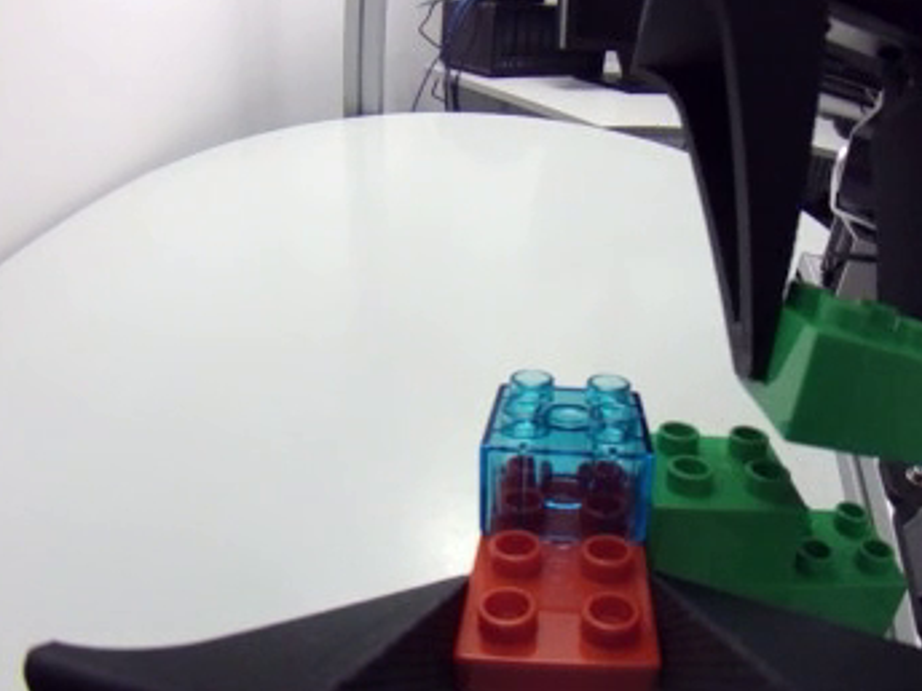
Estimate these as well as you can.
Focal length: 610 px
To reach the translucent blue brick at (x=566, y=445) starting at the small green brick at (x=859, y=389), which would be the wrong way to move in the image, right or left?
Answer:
Right
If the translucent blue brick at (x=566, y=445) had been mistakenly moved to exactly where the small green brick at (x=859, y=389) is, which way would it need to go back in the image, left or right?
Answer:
Left
